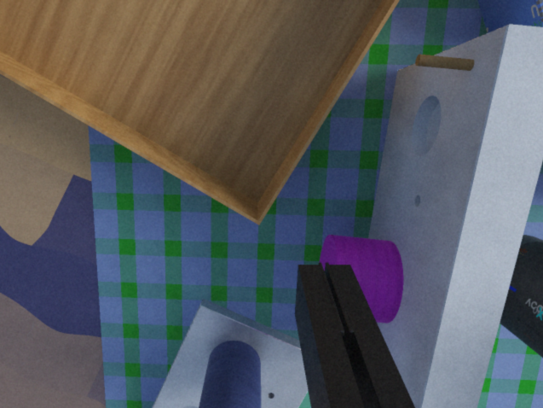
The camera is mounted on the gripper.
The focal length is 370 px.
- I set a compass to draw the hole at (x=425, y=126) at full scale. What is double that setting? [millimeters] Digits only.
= 27
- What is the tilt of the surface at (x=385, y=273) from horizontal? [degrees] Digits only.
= 31
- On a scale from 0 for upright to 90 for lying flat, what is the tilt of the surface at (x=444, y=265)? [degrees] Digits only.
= 0
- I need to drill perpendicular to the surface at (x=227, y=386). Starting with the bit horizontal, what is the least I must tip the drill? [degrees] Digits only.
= 0
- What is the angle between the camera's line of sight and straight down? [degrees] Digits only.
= 12
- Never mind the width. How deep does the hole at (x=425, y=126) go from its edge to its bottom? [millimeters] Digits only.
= 7
